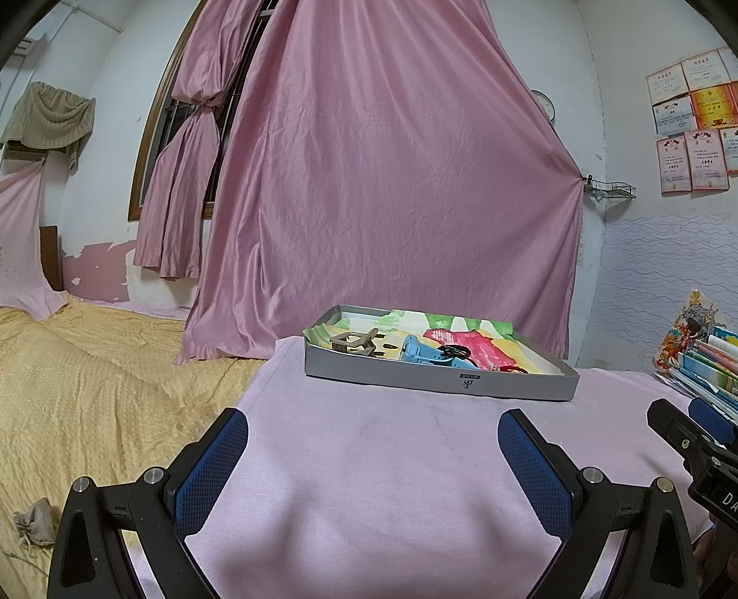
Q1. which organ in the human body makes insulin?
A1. the pancreas

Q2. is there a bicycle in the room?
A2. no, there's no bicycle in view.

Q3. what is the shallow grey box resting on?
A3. a table with a pale purple cover

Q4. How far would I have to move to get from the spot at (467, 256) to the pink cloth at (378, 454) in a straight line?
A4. 106.0 centimetres

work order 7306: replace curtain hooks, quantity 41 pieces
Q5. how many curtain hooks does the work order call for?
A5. 41 pieces

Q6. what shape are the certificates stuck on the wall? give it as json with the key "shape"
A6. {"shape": "rectangle"}

